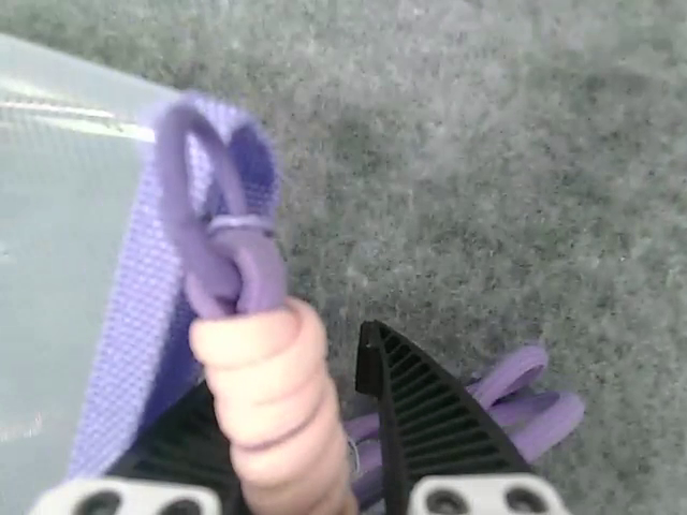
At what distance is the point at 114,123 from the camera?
0.144 metres

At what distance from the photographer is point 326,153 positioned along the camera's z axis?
142 mm

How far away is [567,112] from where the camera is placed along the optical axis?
0.465 ft

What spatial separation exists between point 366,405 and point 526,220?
6.8cm

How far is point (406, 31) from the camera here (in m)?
0.147

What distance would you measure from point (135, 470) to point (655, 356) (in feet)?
0.418

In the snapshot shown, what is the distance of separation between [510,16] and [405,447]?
0.128 meters

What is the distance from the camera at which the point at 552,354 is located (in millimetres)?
132

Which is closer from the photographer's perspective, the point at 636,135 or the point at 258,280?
the point at 258,280

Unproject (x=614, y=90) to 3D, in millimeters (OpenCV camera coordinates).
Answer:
(76, -49, 142)

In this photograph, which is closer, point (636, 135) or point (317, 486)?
point (317, 486)

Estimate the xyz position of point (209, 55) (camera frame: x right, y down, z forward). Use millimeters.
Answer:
(-44, -62, 148)

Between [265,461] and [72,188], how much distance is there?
0.352 ft

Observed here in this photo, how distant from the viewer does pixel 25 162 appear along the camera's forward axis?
143 mm

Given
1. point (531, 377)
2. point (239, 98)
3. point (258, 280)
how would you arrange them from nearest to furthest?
point (258, 280) < point (531, 377) < point (239, 98)

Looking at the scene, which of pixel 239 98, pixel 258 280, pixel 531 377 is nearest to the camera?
pixel 258 280

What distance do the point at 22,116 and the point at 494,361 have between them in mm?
155

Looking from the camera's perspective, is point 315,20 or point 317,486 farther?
point 315,20

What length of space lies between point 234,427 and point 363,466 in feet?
0.170

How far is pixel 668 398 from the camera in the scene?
0.422 feet

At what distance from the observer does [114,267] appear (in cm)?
13.9

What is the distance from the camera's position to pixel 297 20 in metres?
0.149

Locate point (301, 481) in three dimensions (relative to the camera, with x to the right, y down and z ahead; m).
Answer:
(-0.009, 0.037, 0.080)
